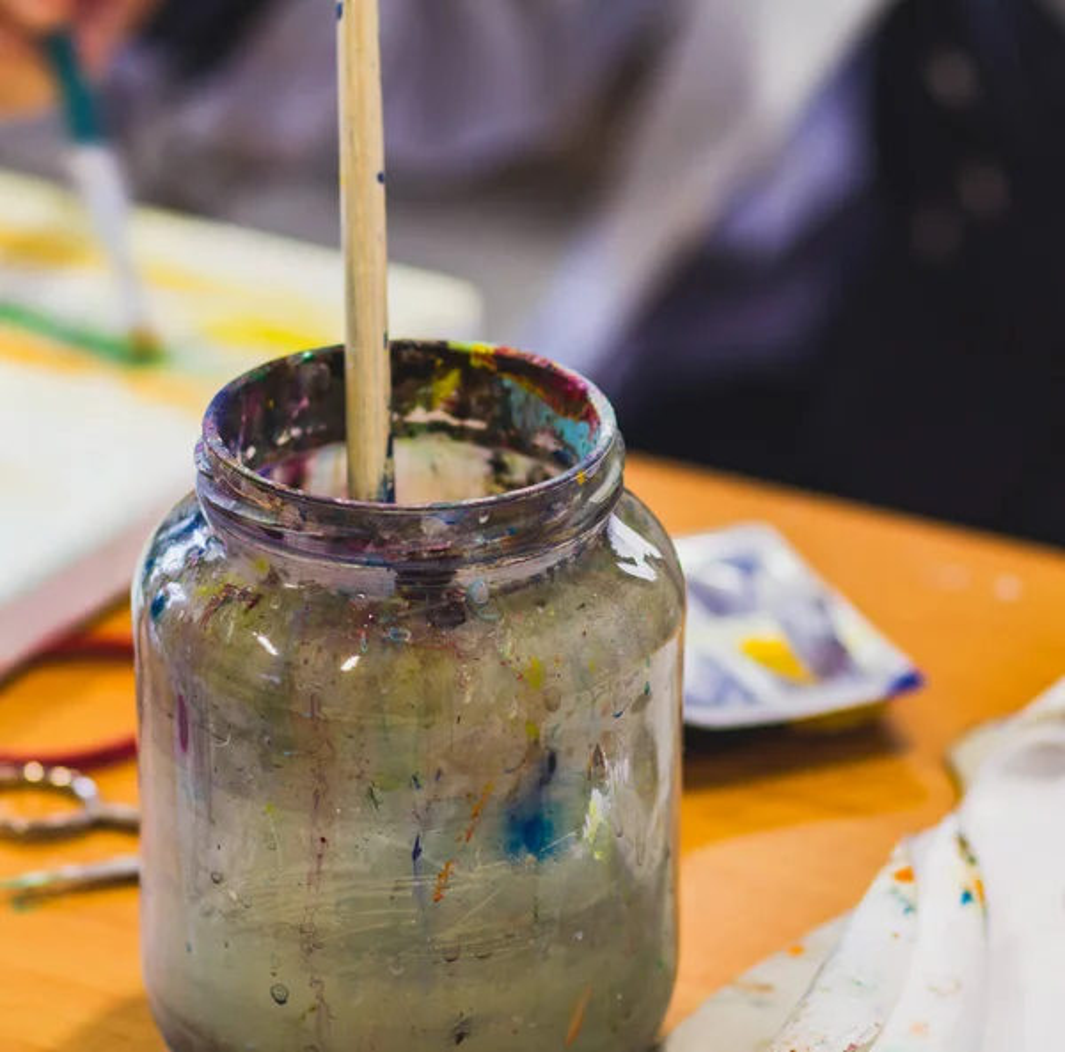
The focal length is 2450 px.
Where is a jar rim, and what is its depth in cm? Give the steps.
Pixel: (407, 518)
Edges: (197, 483), (620, 440)
Size in the image = sqrt((620 - 197)^2 + (483 - 440)^2) = 425 px
Actual size ≈ 6.8 cm
Distance from the camera = focal length * actual size / size in the image = 2450 * 6.8 / 425 = 39.2 cm
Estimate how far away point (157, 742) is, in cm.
41.1
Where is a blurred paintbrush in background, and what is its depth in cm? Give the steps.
Pixel: (102, 188)
Edges: (59, 32), (151, 359)
Size in the image = sqrt((151 - 59)^2 + (359 - 32)^2) = 340 px
Actual size ≈ 10.1 cm
Distance from the camera = focal length * actual size / size in the image = 2450 * 10.1 / 340 = 72.8 cm
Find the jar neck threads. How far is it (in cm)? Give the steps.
Pixel: (449, 458)
Edges: (197, 462), (623, 458)
Size in the image = sqrt((623 - 197)^2 + (462 - 458)^2) = 426 px
Actual size ≈ 7.4 cm
Distance from the camera = focal length * actual size / size in the image = 2450 * 7.4 / 426 = 42.6 cm
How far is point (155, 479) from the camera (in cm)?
58.9
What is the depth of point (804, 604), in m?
0.56
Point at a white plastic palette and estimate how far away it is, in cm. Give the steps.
Pixel: (776, 637)
Edges: (677, 550), (875, 703)
Size in the image = sqrt((875 - 677)^2 + (703 - 550)^2) = 250 px
Actual size ≈ 5.6 cm
Distance from the camera = focal length * actual size / size in the image = 2450 * 5.6 / 250 = 54.9 cm
